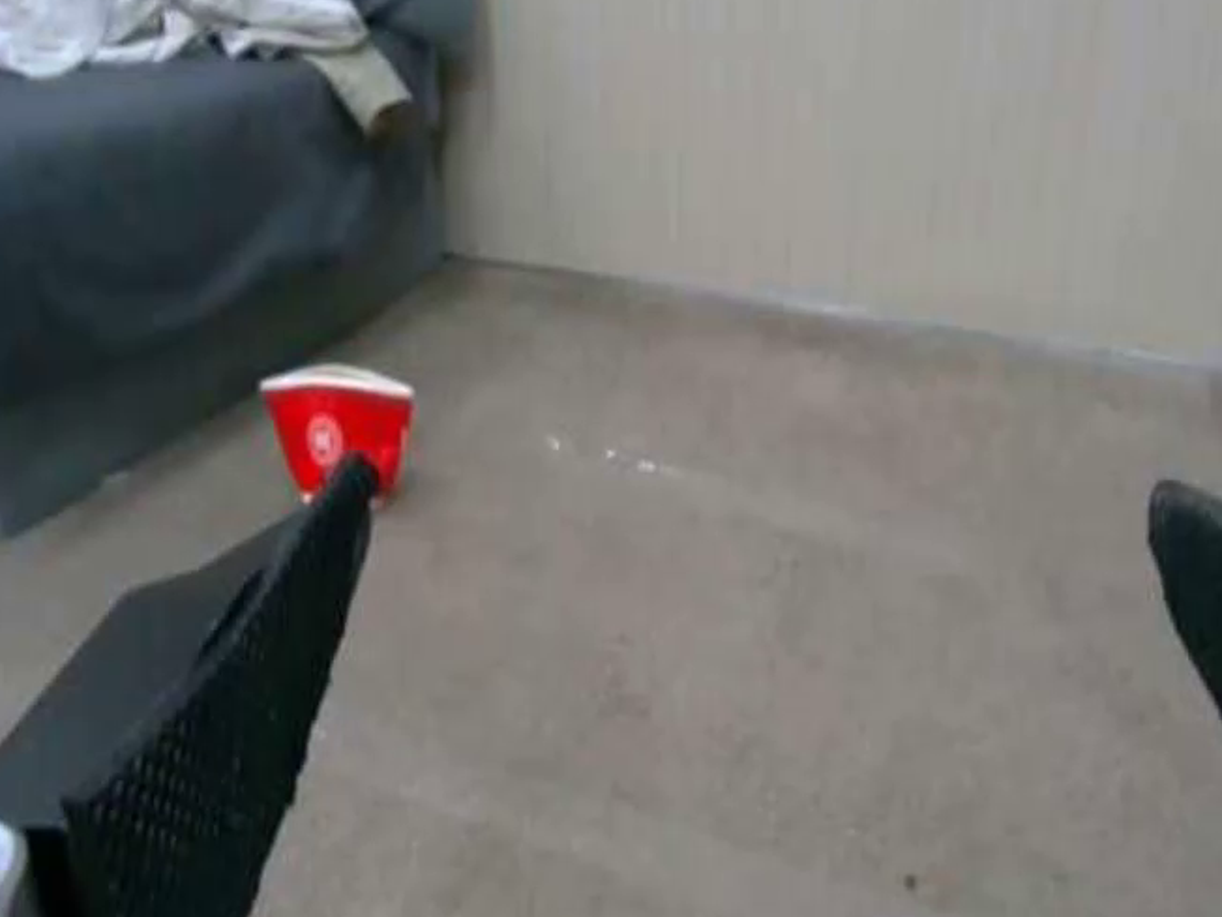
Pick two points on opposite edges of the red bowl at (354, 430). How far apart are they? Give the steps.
Actual size ≈ 13.3 cm
Endpoints: (275, 429), (410, 432)
Apparent size = √((410 − 275)² + (432 − 429)²) = 135 px
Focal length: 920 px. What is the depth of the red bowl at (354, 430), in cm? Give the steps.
Depth = focal length × actual size ÷ apparent size = 920 × 13.3 ÷ 135 = 90.6 cm
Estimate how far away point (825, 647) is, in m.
0.768
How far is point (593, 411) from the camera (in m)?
1.083
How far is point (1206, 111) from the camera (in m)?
1.094
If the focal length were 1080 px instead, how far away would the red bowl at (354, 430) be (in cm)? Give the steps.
Depth = focal length × actual size ÷ apparent size = 1080 × 13.3 ÷ 135 = 106.4 cm
